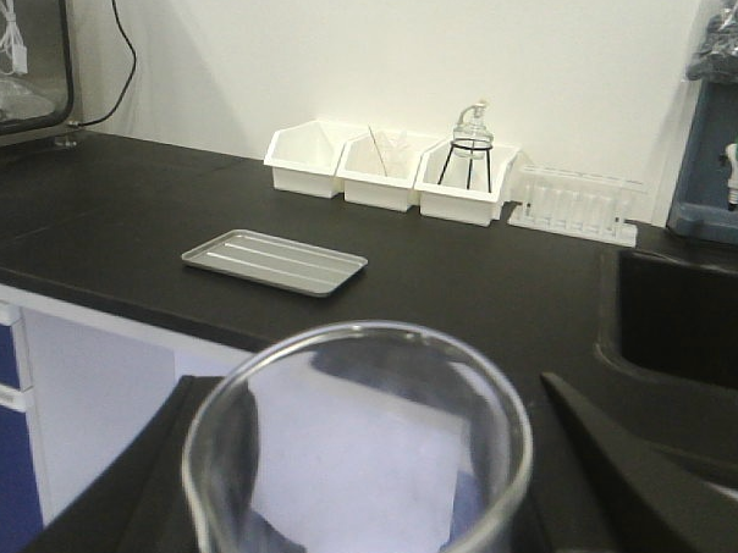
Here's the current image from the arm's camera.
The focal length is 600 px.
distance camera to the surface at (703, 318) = 102 centimetres
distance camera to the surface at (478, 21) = 120 centimetres
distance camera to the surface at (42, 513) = 101 centimetres
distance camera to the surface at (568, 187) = 111 centimetres
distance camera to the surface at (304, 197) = 121 centimetres
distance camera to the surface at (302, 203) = 117 centimetres
